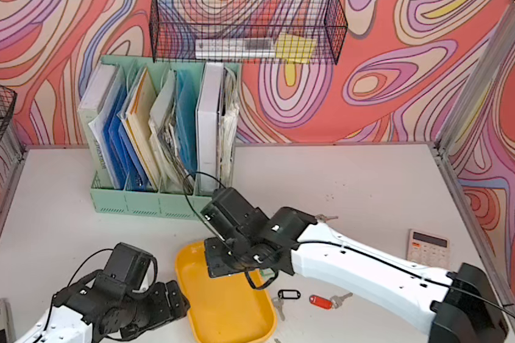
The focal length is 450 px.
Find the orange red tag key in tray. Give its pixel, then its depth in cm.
(326, 304), 92.9 cm
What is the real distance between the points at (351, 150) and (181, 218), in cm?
53.8
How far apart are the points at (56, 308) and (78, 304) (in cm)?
3.0
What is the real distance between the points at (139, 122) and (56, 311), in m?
0.488
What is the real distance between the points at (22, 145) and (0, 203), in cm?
18.1
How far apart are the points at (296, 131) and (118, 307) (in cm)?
78.4
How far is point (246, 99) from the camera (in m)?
1.161
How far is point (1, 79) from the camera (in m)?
1.095
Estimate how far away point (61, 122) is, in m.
1.205
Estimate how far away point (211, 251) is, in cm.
74.5
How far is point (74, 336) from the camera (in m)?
0.545
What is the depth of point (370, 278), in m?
0.516
